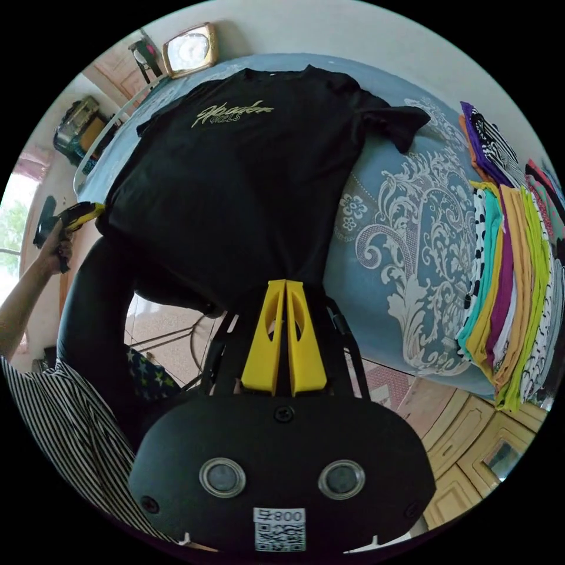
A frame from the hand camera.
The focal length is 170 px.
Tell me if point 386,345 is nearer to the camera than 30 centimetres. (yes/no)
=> Yes
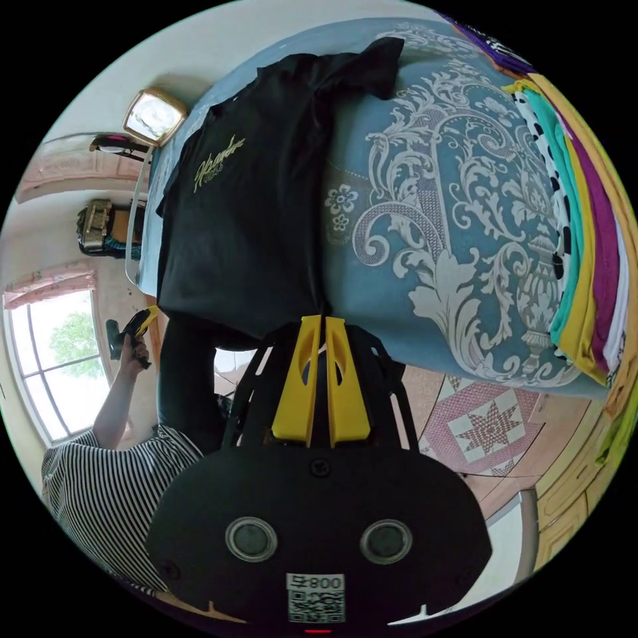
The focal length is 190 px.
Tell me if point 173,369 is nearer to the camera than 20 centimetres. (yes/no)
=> No
